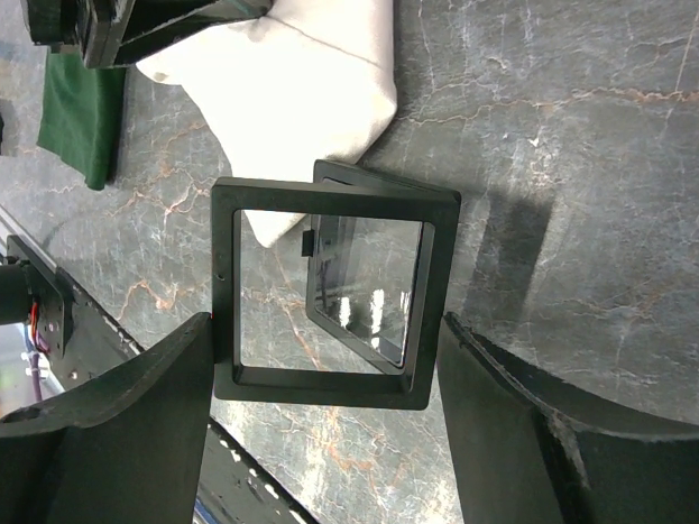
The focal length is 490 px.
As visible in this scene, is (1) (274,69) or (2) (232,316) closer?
(2) (232,316)

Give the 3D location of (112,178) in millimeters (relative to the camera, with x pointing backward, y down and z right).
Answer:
(-365, -64, -182)

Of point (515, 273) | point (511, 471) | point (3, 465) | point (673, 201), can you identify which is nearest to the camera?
point (3, 465)

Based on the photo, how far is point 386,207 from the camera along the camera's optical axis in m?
0.133

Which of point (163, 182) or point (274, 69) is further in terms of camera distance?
point (163, 182)

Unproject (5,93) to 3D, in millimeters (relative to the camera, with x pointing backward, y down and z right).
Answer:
(-551, -197, -403)

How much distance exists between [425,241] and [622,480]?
0.299 ft

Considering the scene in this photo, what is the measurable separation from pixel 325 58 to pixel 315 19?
0.020 m

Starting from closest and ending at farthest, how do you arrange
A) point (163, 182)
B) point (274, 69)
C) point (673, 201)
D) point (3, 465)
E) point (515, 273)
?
point (3, 465) → point (673, 201) → point (515, 273) → point (274, 69) → point (163, 182)

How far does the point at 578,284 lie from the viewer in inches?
5.81

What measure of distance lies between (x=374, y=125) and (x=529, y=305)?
8.6 centimetres

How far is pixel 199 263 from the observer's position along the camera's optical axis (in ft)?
0.952

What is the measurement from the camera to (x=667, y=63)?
0.129 metres

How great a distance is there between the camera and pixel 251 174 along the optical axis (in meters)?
0.239

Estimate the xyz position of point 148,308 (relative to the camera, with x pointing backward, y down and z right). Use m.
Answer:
(-0.342, 0.033, -0.144)

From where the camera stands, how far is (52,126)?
44.1 centimetres

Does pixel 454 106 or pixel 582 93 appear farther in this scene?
pixel 454 106

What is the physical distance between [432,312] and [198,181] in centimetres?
19.2

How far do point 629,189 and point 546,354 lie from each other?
55mm

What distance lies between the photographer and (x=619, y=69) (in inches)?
5.35

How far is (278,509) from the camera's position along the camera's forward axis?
25.6cm

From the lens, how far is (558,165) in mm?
149

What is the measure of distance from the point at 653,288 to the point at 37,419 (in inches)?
5.72
